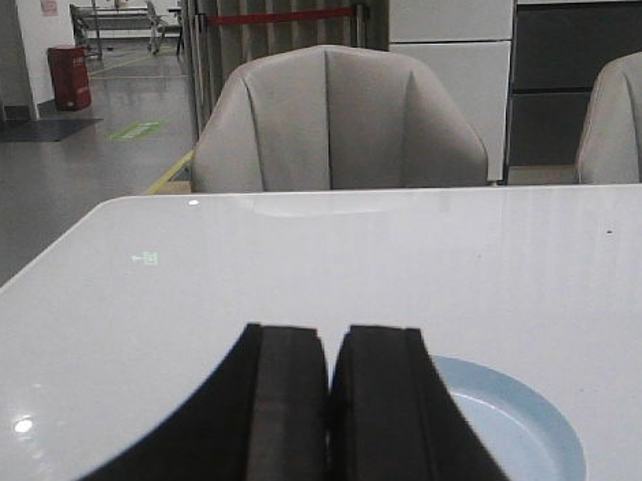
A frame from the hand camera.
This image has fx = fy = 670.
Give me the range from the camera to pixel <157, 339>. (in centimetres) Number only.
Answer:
55.1
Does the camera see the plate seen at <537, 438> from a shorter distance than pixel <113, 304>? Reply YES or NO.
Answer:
YES
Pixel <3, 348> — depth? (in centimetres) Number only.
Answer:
55.1
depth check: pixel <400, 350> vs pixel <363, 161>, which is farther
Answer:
pixel <363, 161>
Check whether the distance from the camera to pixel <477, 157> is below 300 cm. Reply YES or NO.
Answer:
YES
